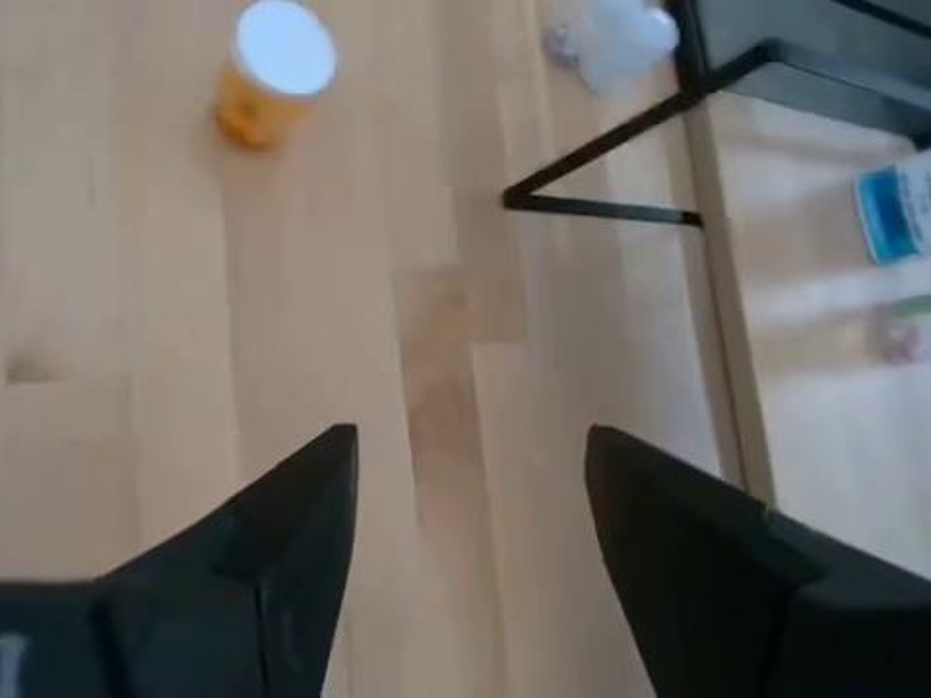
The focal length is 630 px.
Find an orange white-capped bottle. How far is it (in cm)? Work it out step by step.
Location: (280, 68)
Endpoints: (227, 61), (321, 91)
Size in pixels = √((321 − 227)² + (91 − 61)²) = 99 px
Real size ≈ 4.3 cm
Depth = focal length × real size / size in pixels = 630 × 4.3 / 99 = 27.4 cm
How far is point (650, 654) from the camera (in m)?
0.083
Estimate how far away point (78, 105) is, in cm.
29.4
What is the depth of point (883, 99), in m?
0.311
